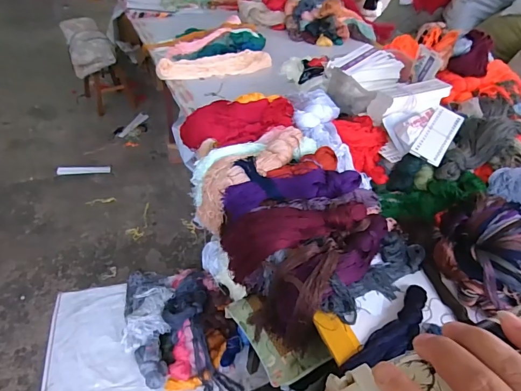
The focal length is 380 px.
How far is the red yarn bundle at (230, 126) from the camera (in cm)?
122.1
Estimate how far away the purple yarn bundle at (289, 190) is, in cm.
98.8
